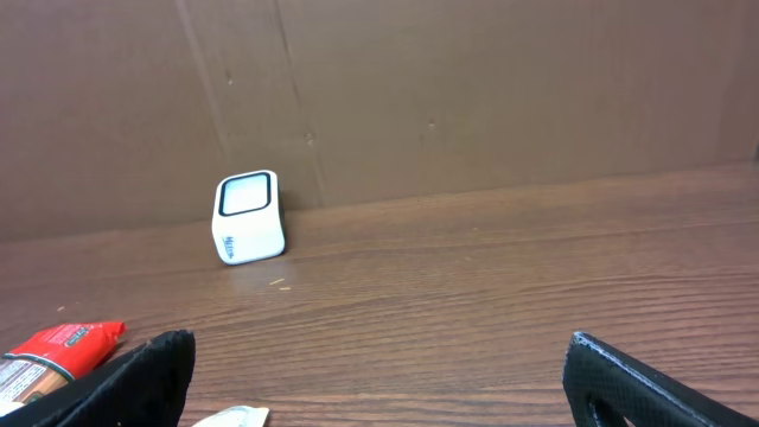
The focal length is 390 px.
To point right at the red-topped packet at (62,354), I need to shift 0.292m left and 0.195m down.
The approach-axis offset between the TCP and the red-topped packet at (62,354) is 0.192m.
